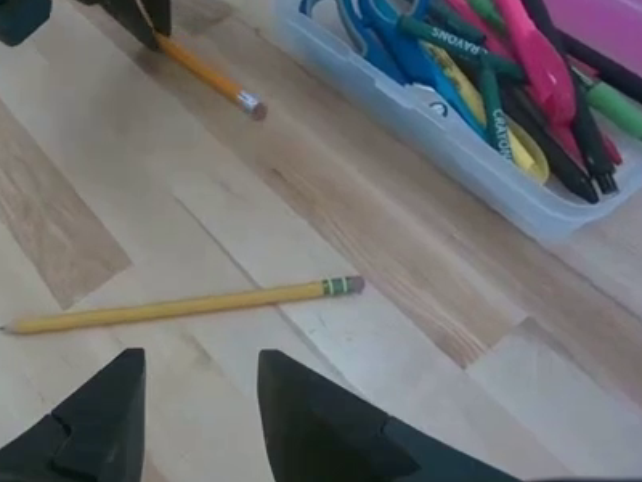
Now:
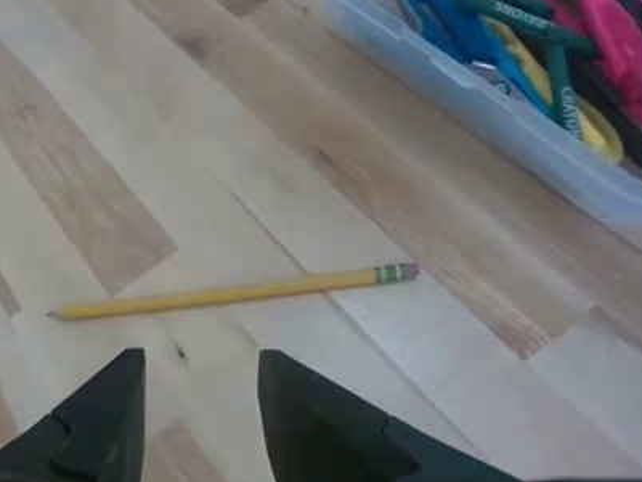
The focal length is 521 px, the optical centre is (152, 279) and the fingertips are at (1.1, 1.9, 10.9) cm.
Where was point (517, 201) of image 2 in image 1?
[456, 217]
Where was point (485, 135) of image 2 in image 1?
[426, 154]
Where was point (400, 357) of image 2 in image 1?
[346, 368]
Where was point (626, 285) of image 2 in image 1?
[556, 297]
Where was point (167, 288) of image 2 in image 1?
[121, 301]
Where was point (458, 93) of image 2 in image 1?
[399, 114]
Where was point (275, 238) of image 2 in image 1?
[227, 252]
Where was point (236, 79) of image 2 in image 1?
[191, 96]
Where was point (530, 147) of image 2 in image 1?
[466, 165]
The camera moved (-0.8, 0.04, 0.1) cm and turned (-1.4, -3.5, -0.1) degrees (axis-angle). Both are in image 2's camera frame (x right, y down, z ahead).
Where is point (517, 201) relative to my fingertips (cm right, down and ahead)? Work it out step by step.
In image 1: (456, 217)
Lens distortion: small, but the point shifts too little to triangulate reliably
Depth ≈ 26.1 cm
Right of the camera ≈ 18.5 cm
Down from the camera ≈ -4.0 cm
Offset = (right, down, depth) - fingertips = (18.5, -4.0, 26.1) - (1.1, 1.9, 10.9) = (17.4, -5.9, 15.2) cm
Would closing now pinch that exact spot? no
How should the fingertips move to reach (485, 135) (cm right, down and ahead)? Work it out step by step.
In image 1: (426, 154)
Lens distortion: small, but the point shifts too little to triangulate reliably
Depth ≈ 27.0 cm
Right of the camera ≈ 17.5 cm
Down from the camera ≈ -7.6 cm
Offset = (right, down, depth) - fingertips = (17.5, -7.6, 27.0) - (1.1, 1.9, 10.9) = (16.4, -9.5, 16.1) cm
Would closing now pinch that exact spot? no
